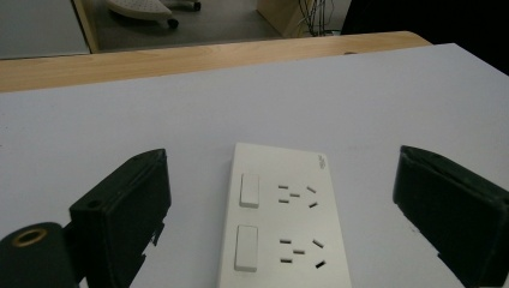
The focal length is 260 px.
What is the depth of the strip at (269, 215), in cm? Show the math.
Actual size ≈ 8.5 cm
Edge pixels: (226, 215), (337, 215)
Size in the image = 337 - 226 = 111 px
Distance = focal length * actual size / size in the image = 260 * 8.5 / 111 = 19.9 cm
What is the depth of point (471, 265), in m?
0.07
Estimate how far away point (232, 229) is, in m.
0.18
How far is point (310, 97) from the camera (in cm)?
33.6
